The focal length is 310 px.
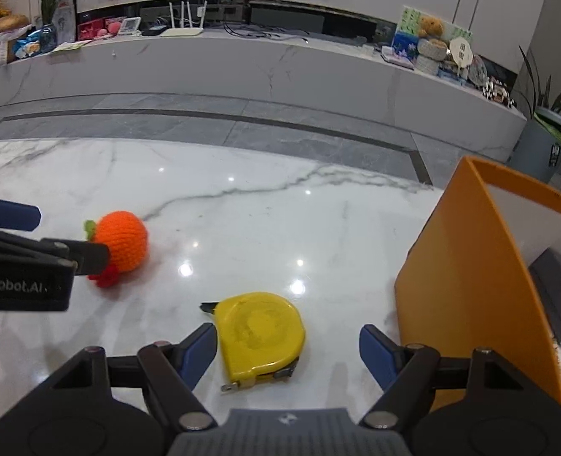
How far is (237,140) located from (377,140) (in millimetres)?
584

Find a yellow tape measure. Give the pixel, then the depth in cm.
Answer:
[259,335], 16.6 cm

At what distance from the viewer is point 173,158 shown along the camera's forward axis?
31.2 centimetres

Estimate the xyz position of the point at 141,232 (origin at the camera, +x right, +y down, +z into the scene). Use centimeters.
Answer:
(-9.3, 0.2, 19.9)

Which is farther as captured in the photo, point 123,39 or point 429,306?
point 123,39

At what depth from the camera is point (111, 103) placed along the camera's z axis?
1.31 metres

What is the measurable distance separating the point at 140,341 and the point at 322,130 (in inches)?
47.38

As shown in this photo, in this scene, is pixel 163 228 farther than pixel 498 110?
No

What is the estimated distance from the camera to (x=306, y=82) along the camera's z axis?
4.299 ft

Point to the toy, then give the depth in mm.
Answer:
[124,242], 187 mm

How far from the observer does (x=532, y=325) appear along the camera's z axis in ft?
0.26

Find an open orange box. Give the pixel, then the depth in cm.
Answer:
(463,287), 13.0 cm

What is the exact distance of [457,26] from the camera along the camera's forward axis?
115.6 cm

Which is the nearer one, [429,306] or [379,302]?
[429,306]

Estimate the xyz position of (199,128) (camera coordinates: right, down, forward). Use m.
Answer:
(-0.312, -0.386, 1.160)

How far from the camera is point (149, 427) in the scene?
0.162 ft

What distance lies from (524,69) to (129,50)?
204.4 cm

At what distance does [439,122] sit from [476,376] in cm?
155.6

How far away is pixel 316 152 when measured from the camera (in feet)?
3.69

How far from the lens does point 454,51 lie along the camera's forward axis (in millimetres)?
1198
